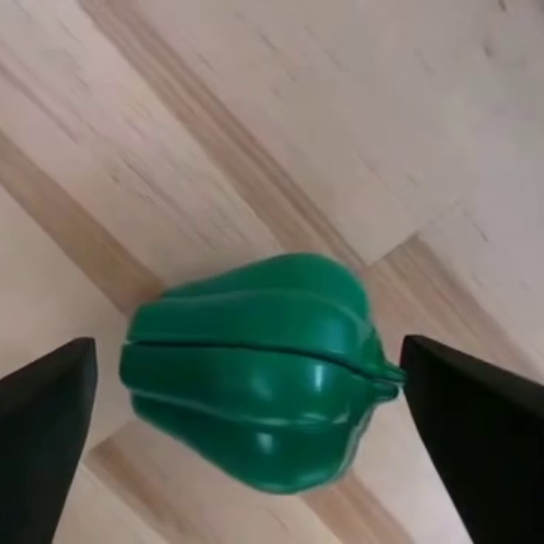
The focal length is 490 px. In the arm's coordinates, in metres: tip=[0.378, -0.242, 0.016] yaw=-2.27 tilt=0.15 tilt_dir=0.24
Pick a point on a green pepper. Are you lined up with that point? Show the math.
Green pepper: at (257, 372)
Where the gripper would land: (257, 357)
Gap right in the image ~ 0.001 m
Gap up in the image ~ 0.007 m (measured in the arm's xy plane; from this camera angle, the point appears below the landing spot)
Image right, in the arm's axes = (cos(yaw), sin(yaw)) = (cos(-2.27), sin(-2.27)) = (-0.644, -0.765)
Image up, in the arm's axes = (-sin(yaw), cos(yaw)) = (0.765, -0.644)
Move = gap right * image right + gap up * image up = 0.001 * (-0.644, -0.765) + 0.007 * (0.765, -0.644) = (0.005, -0.005) m
New position = tip + move = (0.378, -0.242) + (0.005, -0.005) = (0.383, -0.247) m
Distance to move = sqrt(0.005**2 + (-0.005)**2) = 0.007 m
Lined up (within 0.02 m)? 0.007 < 0.02, so yes
